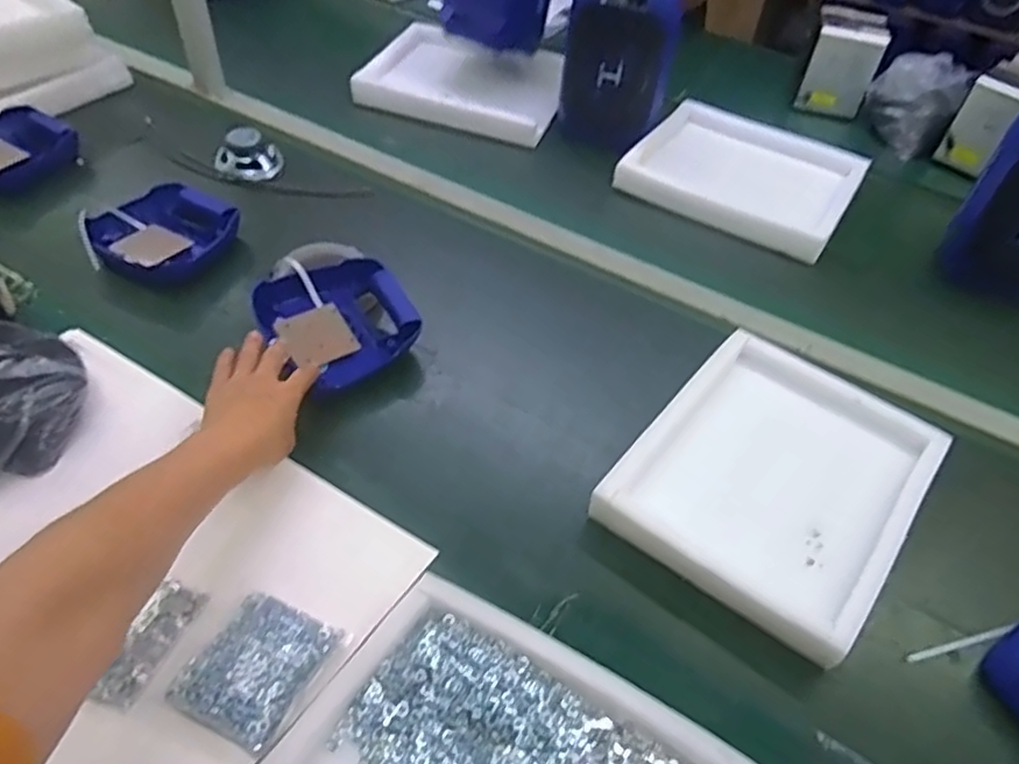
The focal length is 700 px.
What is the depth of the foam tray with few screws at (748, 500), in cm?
77.6
